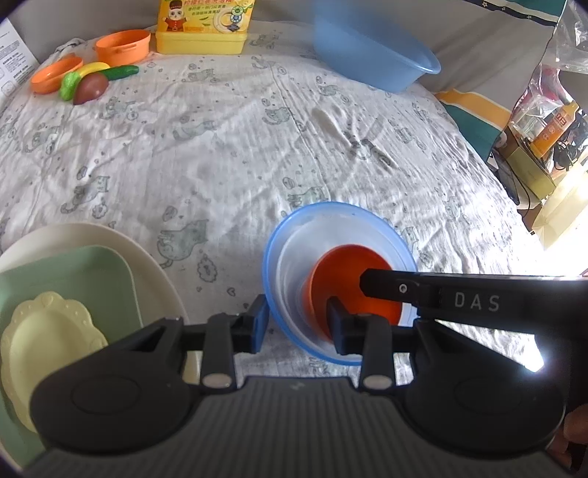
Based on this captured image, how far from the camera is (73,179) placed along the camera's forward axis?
0.18 meters

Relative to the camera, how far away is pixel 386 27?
451 mm

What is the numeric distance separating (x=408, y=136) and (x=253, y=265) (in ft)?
1.01

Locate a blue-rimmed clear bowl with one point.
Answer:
(290, 257)

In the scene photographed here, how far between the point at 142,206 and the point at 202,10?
317 millimetres

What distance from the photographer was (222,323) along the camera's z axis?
3.62 inches

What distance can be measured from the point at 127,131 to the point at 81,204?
0.09 m

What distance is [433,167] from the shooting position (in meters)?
0.34

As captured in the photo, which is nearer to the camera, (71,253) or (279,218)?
(71,253)

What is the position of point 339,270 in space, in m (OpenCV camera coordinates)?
(0.025, 0.020, 0.156)

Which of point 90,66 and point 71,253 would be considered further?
point 90,66

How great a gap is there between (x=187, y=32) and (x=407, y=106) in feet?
1.28

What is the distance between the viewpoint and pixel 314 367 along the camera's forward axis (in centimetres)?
16.1

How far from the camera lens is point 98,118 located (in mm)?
220

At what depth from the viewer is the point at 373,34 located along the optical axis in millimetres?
471

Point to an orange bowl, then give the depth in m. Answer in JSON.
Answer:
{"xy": [349, 283], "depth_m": 0.155}

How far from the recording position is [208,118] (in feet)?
0.85

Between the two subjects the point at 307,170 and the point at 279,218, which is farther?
the point at 307,170

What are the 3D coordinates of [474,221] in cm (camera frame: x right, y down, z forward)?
(22.7, -1.9, 29.5)
